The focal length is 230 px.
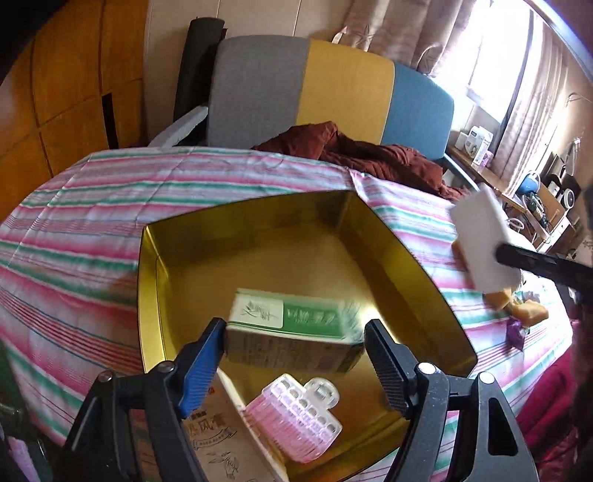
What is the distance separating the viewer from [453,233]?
389 mm

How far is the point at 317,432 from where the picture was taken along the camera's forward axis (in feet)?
0.410

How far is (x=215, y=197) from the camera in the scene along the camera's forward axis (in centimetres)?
32.6

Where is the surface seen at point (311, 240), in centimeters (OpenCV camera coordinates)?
(2.2, -2.5, 29.1)

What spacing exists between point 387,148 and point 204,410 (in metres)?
0.690

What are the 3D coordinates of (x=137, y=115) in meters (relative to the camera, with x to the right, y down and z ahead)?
(-0.832, -0.763, 0.803)

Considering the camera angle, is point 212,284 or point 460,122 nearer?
point 212,284

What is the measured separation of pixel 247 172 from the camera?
1.249 feet

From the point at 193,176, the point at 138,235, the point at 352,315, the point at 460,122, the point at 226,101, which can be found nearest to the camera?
the point at 352,315

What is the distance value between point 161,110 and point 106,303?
1.243 metres

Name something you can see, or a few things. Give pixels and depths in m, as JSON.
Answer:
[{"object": "red-brown garment", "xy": [370, 152], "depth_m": 0.544}, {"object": "printed cardboard packet", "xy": [219, 437], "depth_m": 0.100}, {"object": "striped cloth", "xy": [111, 207], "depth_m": 0.283}, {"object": "pink hair roller", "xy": [296, 419], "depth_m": 0.130}, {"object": "open gold tin", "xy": [403, 267], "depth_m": 0.243}]

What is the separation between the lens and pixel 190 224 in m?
0.234

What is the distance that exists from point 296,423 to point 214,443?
0.058 m

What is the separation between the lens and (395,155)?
1.780 feet

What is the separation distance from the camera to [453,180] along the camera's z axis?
1155 mm

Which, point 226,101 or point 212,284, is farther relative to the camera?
point 226,101

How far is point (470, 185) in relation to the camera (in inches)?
28.37

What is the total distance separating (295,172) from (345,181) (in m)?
0.097
